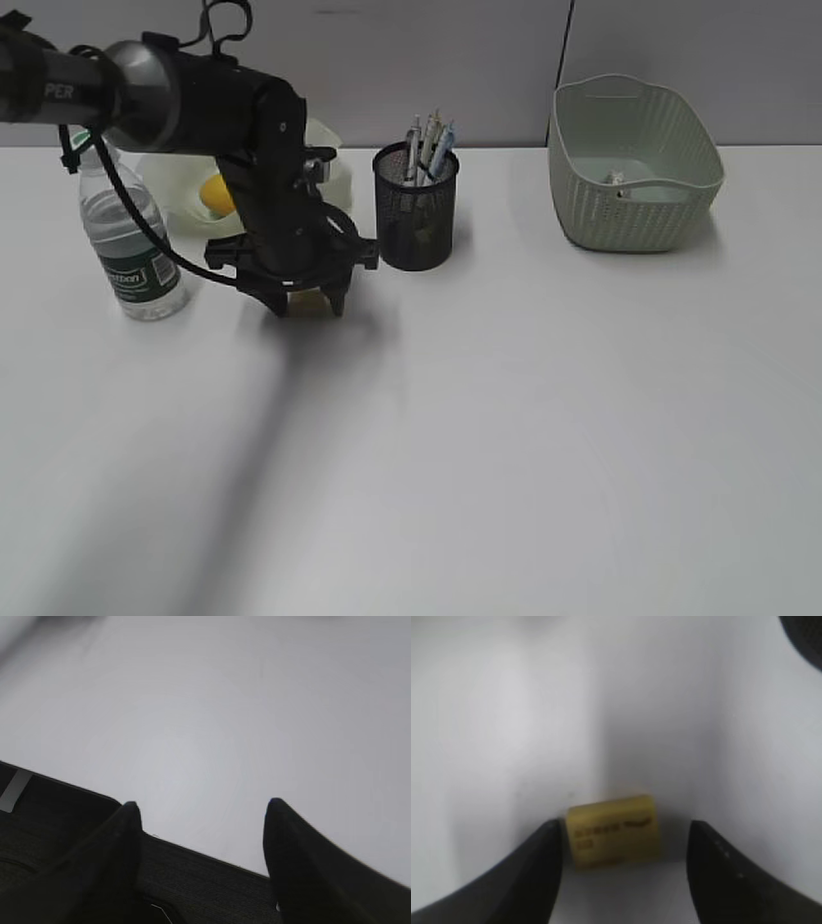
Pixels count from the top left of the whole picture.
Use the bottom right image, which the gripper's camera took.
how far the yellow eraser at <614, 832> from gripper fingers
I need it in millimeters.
8 millimeters.
